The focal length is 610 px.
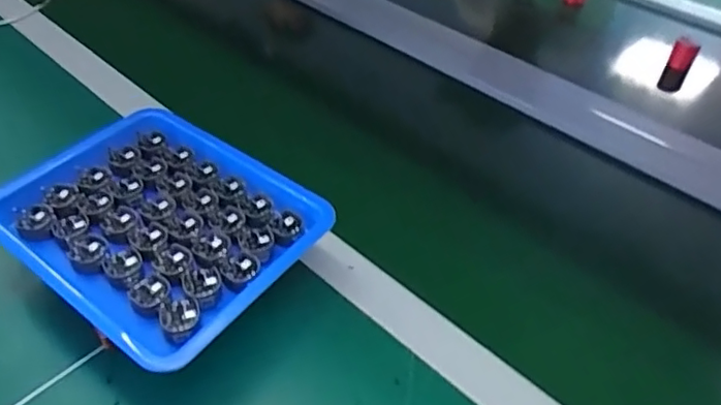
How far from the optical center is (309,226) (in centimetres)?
44.6

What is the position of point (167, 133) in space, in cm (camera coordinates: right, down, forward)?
(-16.5, -5.9, 51.3)

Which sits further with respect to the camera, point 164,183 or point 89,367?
point 164,183

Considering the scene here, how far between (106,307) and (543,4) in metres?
0.829

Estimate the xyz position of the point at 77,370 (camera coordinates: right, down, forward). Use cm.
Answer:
(-19.6, 11.6, 42.5)

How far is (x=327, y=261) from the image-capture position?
49.4 cm

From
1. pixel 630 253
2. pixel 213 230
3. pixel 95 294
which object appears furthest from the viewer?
pixel 630 253

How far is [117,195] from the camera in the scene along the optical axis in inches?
18.39

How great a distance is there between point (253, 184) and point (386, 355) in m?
0.164

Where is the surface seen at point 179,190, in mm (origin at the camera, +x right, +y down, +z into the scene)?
(-143, -10, 476)

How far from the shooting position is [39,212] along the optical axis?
0.449 m

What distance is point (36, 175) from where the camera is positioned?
0.455m

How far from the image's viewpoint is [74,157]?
48.4cm

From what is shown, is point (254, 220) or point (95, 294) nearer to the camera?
point (95, 294)

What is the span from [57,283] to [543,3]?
0.834m

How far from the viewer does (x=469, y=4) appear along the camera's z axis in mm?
1437

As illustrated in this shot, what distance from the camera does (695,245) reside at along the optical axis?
0.616 metres

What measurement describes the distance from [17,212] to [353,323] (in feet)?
0.854

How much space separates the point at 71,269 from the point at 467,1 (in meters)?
1.221

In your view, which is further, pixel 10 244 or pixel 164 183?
pixel 164 183

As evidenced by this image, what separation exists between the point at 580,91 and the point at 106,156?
23.18 inches

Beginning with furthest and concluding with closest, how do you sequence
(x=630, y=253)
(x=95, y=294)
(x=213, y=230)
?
(x=630, y=253) > (x=213, y=230) > (x=95, y=294)

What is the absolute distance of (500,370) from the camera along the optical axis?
0.452 meters
